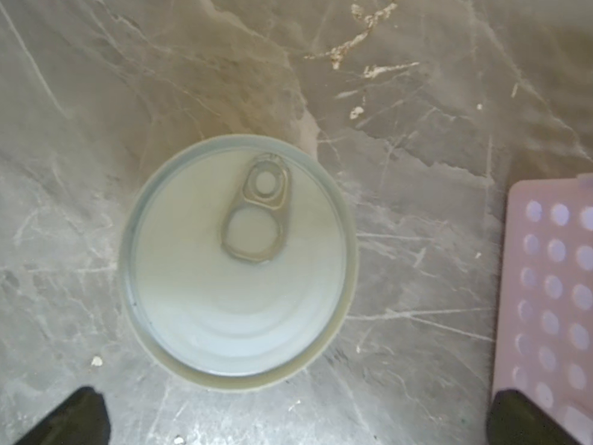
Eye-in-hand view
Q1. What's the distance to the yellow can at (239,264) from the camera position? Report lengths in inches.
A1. ~5.0 in.

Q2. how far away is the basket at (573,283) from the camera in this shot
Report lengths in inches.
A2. ~6.4 in.

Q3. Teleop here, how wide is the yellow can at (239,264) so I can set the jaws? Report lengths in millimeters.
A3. ~75 mm.

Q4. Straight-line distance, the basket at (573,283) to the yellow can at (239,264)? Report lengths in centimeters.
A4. ~13.6 cm.

